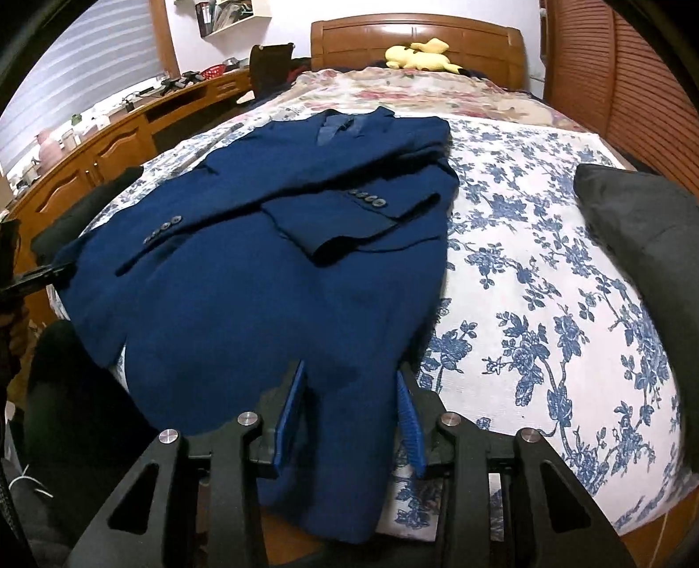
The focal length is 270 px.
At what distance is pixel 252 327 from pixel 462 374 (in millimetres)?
116

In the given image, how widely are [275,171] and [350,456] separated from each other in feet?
0.96

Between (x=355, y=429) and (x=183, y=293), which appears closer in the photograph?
(x=355, y=429)

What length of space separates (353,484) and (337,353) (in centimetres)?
6.5

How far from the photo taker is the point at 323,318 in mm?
152

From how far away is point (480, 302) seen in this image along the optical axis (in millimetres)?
148

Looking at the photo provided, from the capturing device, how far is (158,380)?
4.94 inches

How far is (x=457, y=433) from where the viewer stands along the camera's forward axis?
0.07m

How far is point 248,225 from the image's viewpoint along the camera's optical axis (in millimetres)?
223

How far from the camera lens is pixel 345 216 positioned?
0.22 metres

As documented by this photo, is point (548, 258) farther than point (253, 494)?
Yes

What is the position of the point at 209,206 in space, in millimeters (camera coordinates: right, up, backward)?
(-143, 82, -247)

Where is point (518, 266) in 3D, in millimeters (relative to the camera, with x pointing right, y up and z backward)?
(120, 13, -167)

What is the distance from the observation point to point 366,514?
0.08 metres

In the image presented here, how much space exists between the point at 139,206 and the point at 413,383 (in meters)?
0.42

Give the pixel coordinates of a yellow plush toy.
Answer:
(422, 55)

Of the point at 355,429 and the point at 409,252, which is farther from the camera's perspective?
the point at 409,252

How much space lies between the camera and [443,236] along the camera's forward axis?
0.20m
